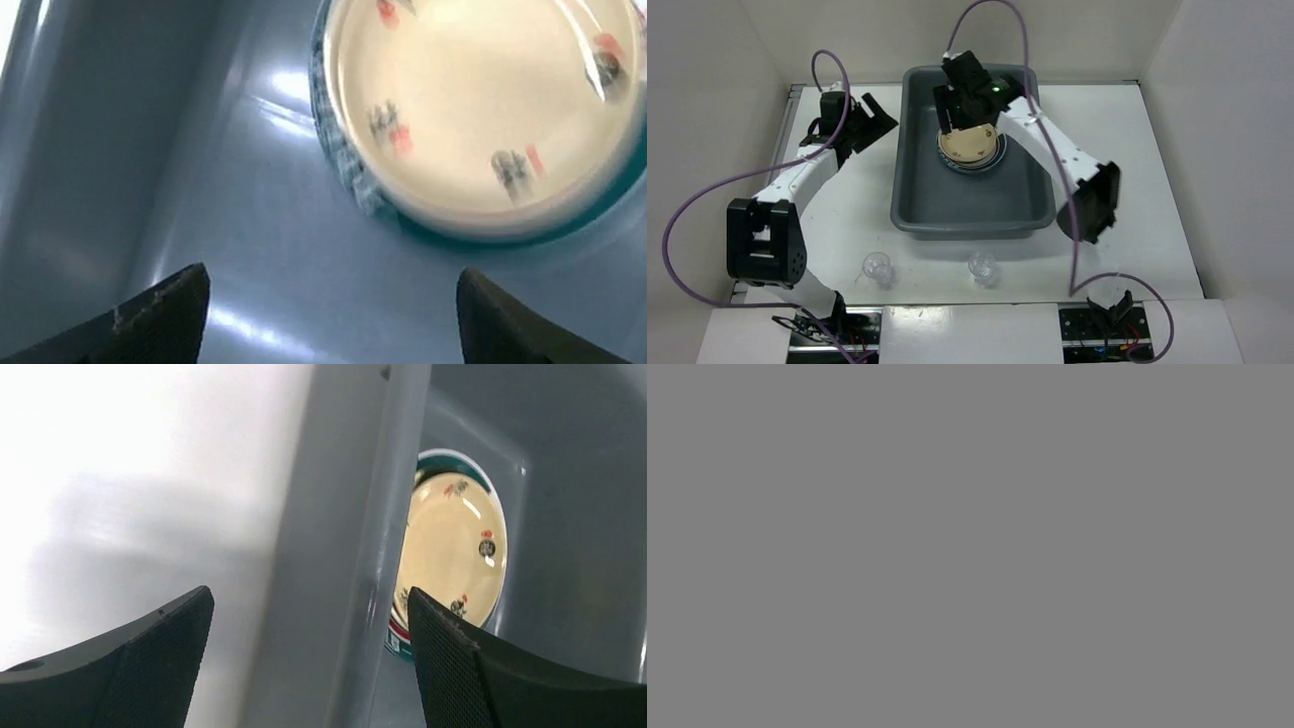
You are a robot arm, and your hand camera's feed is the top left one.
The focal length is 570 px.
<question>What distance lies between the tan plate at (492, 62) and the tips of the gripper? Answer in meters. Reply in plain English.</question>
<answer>The Euclidean distance from the gripper fingertips to the tan plate at (492, 62) is 0.198 m.</answer>
